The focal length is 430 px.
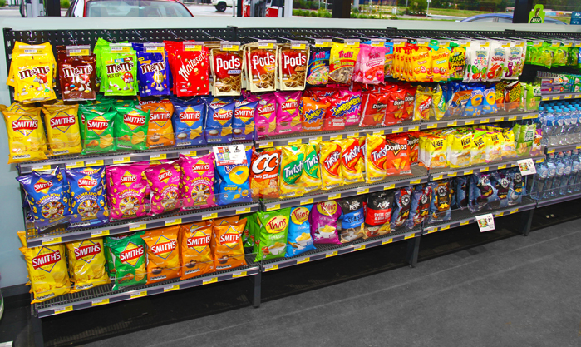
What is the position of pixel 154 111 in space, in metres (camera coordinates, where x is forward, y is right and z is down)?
(2.65, -0.85, -0.39)

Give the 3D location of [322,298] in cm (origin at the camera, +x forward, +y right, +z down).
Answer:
(328, 24, 96)

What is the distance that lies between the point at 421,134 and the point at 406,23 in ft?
3.29

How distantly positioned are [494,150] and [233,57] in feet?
8.43

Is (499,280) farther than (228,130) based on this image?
Yes

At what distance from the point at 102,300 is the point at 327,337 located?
146cm

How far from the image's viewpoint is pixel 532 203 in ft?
13.9

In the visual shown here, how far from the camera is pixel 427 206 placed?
3701mm

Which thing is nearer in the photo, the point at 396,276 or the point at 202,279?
the point at 202,279

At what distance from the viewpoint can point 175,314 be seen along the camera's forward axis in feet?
9.99

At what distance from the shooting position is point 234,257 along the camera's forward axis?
298cm

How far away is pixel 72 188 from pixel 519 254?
3.84 m

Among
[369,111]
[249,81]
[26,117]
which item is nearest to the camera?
[26,117]

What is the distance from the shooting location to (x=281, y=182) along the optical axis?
3.06 metres

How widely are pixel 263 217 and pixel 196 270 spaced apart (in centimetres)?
57

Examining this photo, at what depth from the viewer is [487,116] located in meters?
3.79

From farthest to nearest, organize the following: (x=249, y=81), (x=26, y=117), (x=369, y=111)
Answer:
(x=369, y=111) > (x=249, y=81) > (x=26, y=117)

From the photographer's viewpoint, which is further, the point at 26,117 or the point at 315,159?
the point at 315,159

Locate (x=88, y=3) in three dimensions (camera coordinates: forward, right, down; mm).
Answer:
(4605, -2186, -1835)

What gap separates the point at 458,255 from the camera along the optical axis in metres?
3.97

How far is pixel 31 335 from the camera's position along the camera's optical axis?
110 inches

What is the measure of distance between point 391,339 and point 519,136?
2.47 metres

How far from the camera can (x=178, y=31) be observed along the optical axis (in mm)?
2881
